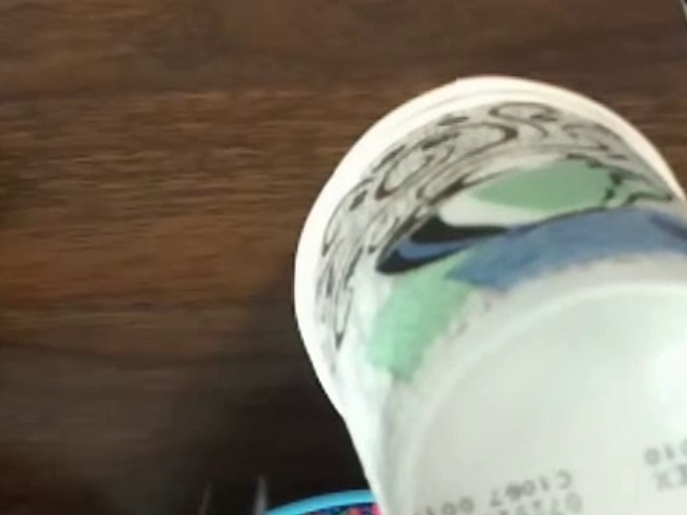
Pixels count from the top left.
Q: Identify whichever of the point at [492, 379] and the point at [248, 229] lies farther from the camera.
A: the point at [248, 229]
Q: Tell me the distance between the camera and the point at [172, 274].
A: about 371mm
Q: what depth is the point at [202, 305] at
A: about 373mm
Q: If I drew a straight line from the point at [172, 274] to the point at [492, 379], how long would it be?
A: about 235mm
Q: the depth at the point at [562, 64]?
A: about 360mm
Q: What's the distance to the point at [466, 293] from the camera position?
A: about 156mm
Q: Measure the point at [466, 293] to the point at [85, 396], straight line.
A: about 248mm
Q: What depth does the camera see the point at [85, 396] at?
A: about 378mm
